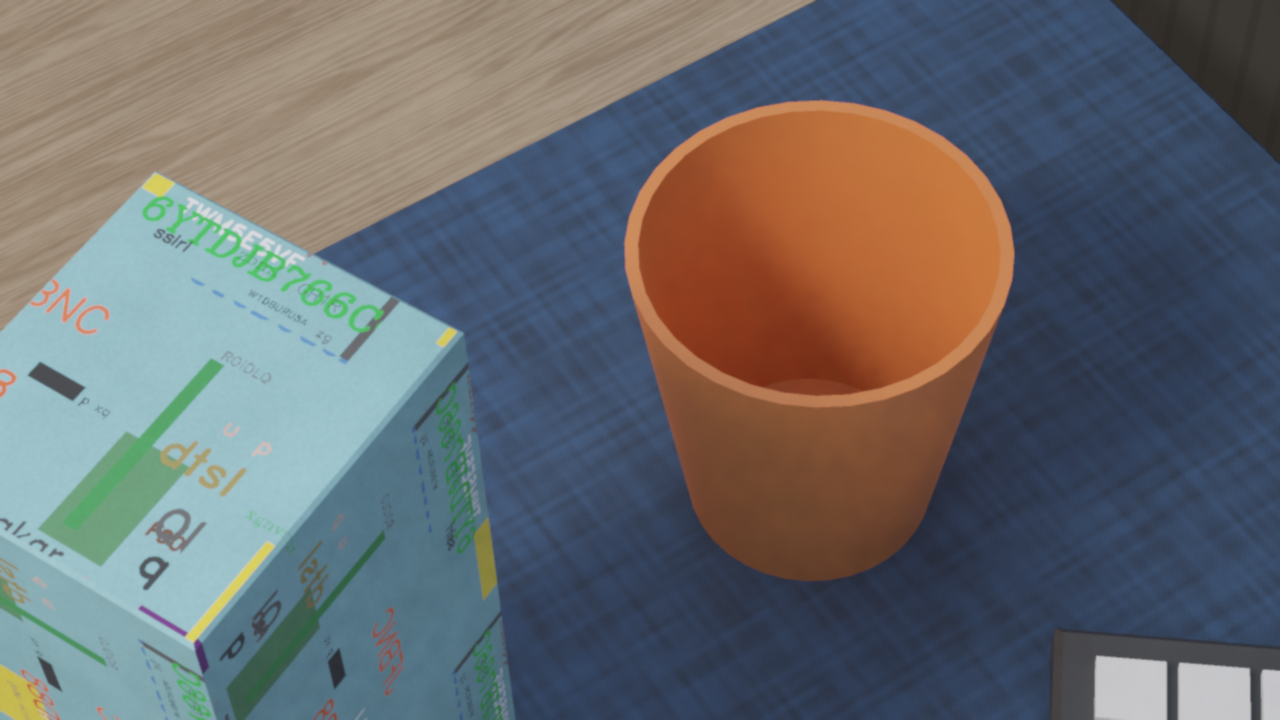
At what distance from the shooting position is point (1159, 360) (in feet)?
2.34

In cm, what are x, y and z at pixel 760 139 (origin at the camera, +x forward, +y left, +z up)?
(64.7, -2.8, 5.1)

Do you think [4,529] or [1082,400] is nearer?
[4,529]

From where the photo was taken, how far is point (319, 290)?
0.48 meters

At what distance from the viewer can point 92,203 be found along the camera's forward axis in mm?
1539

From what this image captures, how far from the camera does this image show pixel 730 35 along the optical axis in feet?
5.25

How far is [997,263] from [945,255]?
3.4 centimetres

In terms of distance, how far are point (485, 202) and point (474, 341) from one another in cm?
4.6

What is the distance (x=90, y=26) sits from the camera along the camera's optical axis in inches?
63.67

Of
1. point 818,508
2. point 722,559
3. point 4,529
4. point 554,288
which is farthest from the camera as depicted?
point 554,288

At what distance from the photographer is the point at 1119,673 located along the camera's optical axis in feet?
2.10

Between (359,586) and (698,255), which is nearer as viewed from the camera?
(359,586)

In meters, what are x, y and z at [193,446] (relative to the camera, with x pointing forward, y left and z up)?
(0.463, 0.075, -0.014)

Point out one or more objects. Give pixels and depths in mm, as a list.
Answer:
- cup (816, 306): 689 mm

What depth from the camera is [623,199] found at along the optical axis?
0.75 m

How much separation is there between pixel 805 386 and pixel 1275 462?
0.12 metres

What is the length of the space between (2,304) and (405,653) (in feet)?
3.38

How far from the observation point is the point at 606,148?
0.76 m
